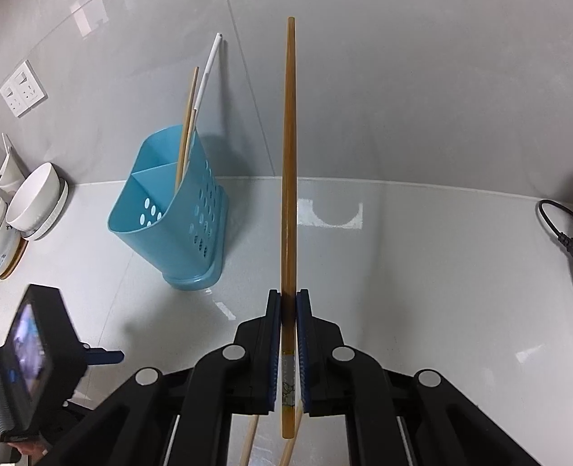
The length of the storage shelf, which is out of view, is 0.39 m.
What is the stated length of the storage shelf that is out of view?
The stated length of the storage shelf is 0.39 m.

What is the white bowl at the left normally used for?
Holding or serving food

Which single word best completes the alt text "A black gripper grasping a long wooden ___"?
Chopstick

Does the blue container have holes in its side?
Yes, the blue container has holes in its side.

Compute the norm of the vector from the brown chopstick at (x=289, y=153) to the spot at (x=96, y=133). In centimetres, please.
43.4

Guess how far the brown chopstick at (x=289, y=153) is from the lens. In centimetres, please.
12.7

